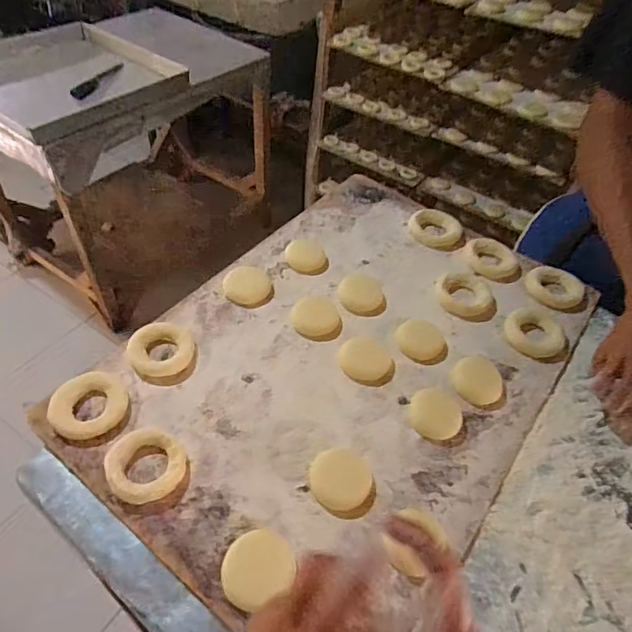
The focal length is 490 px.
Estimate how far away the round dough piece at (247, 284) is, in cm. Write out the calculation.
Edge pixels: (221, 286), (272, 286)
Actual size ≈ 6.5 cm
Apparent size = 272 - 221 = 51 px
Depth = focal length * actual size / apparent size = 490 * 6.5 / 51 = 62.5 cm
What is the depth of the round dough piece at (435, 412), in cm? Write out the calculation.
Edge pixels: (407, 415), (463, 415)
Actual size ≈ 6.1 cm
Apparent size = 463 - 407 = 56 px
Depth = focal length * actual size / apparent size = 490 * 6.1 / 56 = 53.4 cm
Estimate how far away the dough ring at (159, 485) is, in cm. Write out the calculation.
Edge pixels: (103, 466), (188, 466)
Actual size ≈ 8.2 cm
Apparent size = 188 - 103 = 85 px
Depth = focal length * actual size / apparent size = 490 * 8.2 / 85 = 47.3 cm
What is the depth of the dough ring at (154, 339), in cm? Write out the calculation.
Edge pixels: (125, 351), (195, 351)
Actual size ≈ 7.9 cm
Apparent size = 195 - 125 = 70 px
Depth = focal length * actual size / apparent size = 490 * 7.9 / 70 = 55.3 cm
